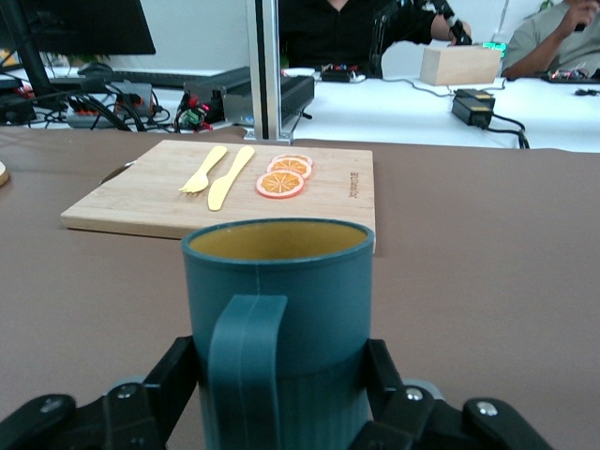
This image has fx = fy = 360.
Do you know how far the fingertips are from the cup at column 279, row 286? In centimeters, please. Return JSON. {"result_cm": 6.5}
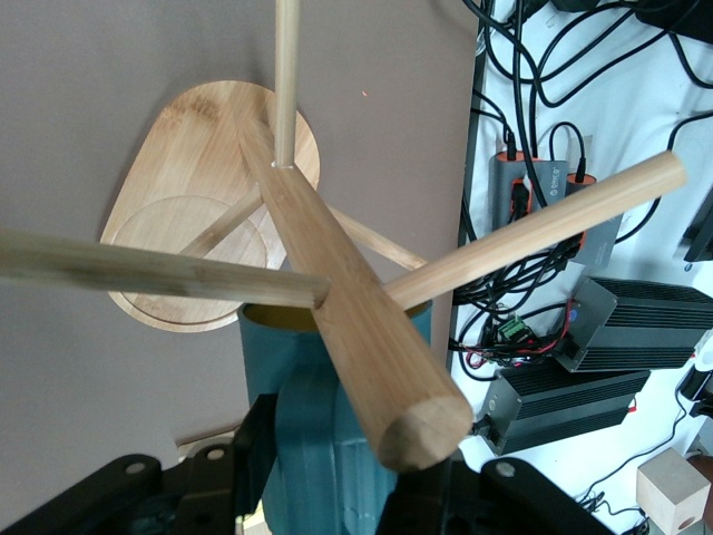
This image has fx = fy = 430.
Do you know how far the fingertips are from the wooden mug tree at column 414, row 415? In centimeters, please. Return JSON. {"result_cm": 8.4}
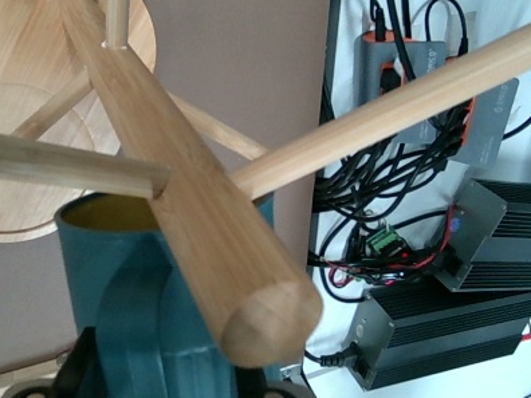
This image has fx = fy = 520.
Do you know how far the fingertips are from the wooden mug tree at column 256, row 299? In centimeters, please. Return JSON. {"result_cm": 7.6}
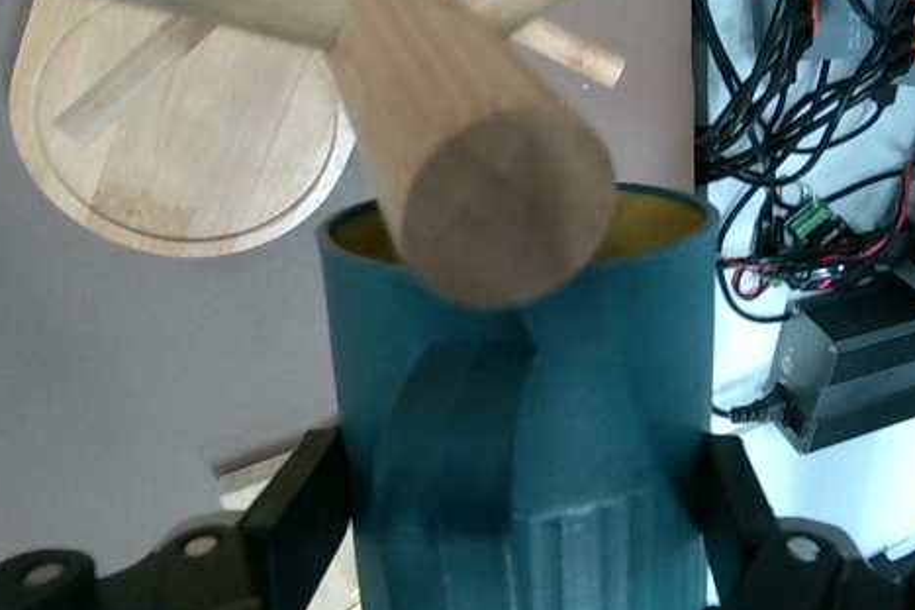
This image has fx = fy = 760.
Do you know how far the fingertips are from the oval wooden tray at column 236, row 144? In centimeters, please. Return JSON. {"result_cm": 25.0}
